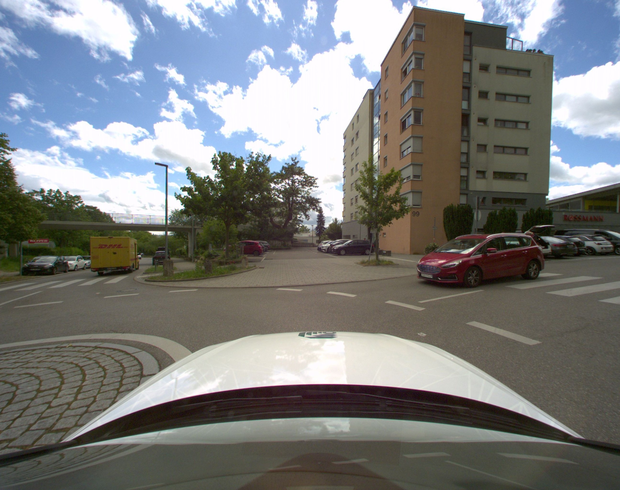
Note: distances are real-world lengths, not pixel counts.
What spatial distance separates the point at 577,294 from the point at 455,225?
13116 mm

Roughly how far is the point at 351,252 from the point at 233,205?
12.5m

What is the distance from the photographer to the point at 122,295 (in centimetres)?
842

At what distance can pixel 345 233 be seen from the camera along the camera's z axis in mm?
46663

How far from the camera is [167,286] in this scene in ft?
32.7

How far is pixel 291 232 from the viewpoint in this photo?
130 ft

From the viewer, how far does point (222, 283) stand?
9807 millimetres

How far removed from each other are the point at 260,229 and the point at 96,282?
102 feet

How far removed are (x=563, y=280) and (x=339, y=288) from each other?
7.31 m

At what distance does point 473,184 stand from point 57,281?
113 feet

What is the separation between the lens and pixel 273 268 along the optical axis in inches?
560

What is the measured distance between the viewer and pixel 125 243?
53.6 feet

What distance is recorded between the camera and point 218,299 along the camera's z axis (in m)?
6.99

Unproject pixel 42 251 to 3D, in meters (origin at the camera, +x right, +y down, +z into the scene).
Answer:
(-37.12, 1.09, 31.64)

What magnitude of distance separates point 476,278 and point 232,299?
759 centimetres

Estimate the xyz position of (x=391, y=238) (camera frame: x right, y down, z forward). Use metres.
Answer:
(9.05, -0.62, 27.02)

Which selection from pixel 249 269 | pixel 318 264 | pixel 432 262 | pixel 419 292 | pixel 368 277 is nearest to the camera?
pixel 419 292

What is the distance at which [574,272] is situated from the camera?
350 inches

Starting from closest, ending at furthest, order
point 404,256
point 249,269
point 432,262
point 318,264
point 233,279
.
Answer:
point 432,262 → point 233,279 → point 249,269 → point 318,264 → point 404,256

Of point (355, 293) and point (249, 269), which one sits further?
point (249, 269)

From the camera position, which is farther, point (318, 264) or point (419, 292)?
point (318, 264)

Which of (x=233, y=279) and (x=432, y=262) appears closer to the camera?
(x=432, y=262)

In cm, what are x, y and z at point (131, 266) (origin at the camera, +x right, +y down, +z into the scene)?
(-1435, 175, 1825)
